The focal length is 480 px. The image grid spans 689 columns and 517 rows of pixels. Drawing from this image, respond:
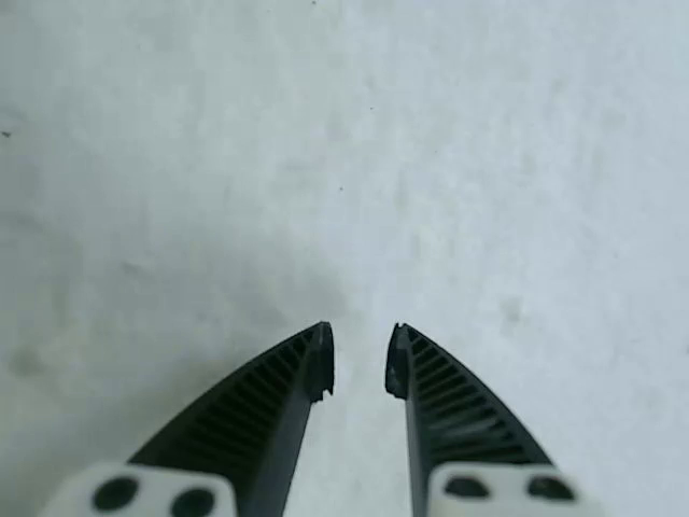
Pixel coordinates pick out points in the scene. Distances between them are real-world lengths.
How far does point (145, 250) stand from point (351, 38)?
0.336 feet

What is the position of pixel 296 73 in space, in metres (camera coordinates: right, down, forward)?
(-0.021, -0.064, 0.168)

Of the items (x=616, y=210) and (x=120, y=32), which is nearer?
(x=120, y=32)

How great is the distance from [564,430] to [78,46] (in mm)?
227

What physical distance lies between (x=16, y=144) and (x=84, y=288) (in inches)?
1.81

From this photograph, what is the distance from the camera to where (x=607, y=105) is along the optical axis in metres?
0.212

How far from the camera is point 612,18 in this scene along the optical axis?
215 millimetres

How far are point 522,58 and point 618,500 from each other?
0.641 feet

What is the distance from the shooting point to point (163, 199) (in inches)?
6.03

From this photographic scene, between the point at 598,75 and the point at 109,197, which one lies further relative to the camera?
the point at 598,75

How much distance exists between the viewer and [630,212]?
0.214m

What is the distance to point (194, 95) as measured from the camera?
157 mm

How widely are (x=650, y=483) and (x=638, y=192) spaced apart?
0.433 feet

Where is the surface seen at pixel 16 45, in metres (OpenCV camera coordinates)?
(-0.100, -0.063, 0.142)

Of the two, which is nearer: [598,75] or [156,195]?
[156,195]

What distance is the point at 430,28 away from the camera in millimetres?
187

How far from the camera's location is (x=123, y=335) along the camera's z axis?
0.149 m

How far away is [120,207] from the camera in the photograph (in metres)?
0.150

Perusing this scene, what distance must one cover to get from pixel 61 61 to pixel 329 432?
0.147m

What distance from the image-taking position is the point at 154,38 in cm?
15.5

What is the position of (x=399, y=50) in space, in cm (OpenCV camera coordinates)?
(1.6, -7.8, 18.2)
